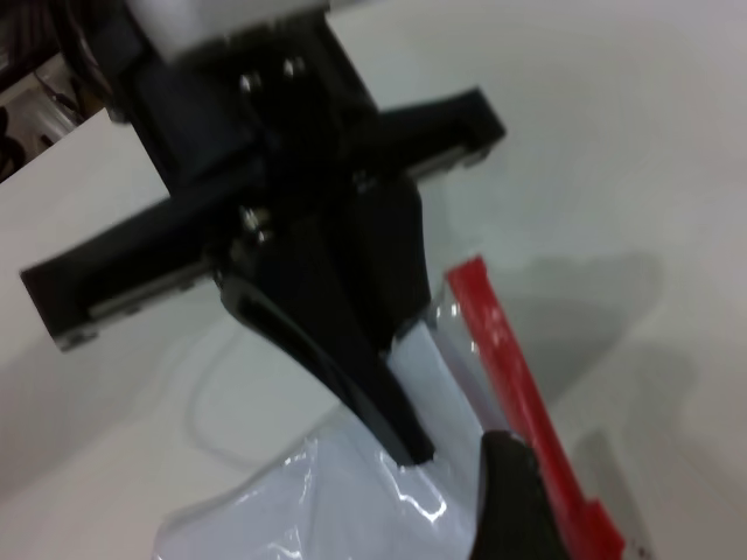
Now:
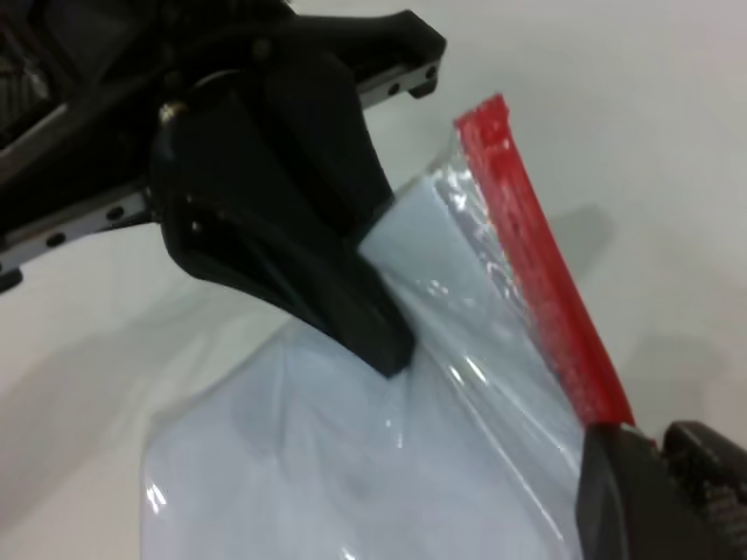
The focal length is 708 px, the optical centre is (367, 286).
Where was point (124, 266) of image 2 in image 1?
hidden
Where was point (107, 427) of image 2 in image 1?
[150, 380]
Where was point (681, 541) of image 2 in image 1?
on the gripper
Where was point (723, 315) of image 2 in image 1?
out of view
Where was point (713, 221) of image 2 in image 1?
out of view
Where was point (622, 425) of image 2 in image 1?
on the gripper
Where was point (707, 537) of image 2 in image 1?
on the gripper
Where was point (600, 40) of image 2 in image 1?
[664, 30]
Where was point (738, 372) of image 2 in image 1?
out of view
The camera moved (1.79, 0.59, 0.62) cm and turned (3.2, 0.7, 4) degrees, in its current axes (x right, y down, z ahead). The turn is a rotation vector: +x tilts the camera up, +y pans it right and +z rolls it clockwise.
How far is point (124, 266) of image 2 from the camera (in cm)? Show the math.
Same point in image 1: hidden, so can't triangulate
Estimated depth ~ 45.4 cm
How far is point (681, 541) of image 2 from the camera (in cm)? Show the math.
Same point in image 1: it moves with the camera, so can't triangulate
Estimated depth ~ 9.1 cm
